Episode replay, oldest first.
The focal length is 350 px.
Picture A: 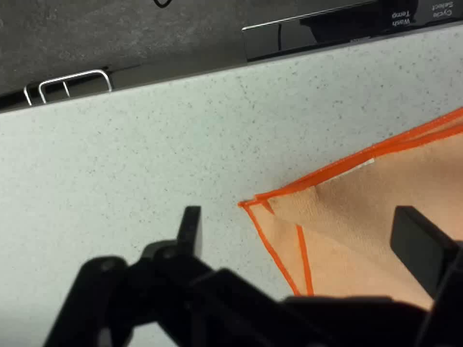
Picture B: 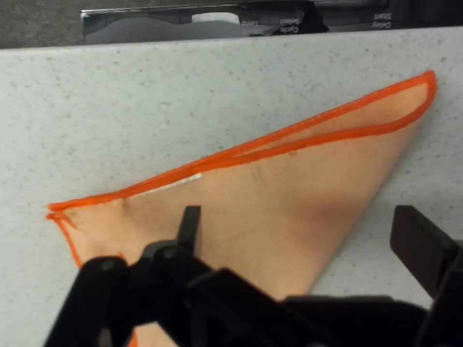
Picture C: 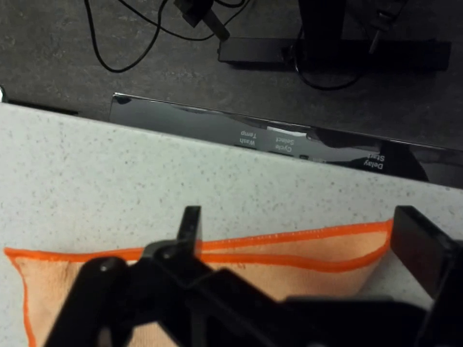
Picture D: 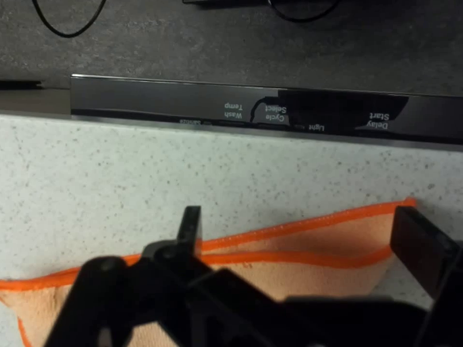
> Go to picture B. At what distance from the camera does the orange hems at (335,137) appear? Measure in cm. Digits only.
21.8
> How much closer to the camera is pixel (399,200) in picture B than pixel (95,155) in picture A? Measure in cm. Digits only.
9.9
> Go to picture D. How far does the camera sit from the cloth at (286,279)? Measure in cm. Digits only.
19.4
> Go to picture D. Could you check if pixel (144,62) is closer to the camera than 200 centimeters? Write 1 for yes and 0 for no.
1
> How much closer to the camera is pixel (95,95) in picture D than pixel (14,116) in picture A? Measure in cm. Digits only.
7.1
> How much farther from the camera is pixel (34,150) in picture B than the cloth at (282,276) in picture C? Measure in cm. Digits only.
4.2
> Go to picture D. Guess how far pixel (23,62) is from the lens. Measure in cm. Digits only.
119.6
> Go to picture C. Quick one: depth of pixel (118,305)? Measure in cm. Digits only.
9.6
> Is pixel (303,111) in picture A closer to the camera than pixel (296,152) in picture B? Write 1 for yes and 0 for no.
0
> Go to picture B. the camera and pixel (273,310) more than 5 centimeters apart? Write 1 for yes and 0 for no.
1
